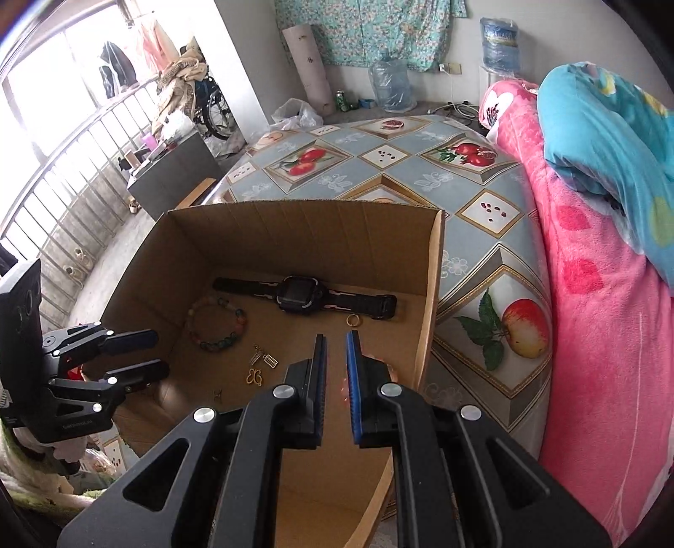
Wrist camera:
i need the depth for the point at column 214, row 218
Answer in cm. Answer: I'd say 24.4 centimeters.
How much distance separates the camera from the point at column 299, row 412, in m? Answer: Estimated at 0.074 meters.
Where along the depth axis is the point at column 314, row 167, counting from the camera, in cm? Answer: I'd estimate 42.2 centimeters.
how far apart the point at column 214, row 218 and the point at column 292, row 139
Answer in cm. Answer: It comes to 36.9 centimeters.
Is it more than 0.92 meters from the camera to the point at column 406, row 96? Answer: yes
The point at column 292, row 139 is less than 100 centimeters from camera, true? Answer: yes
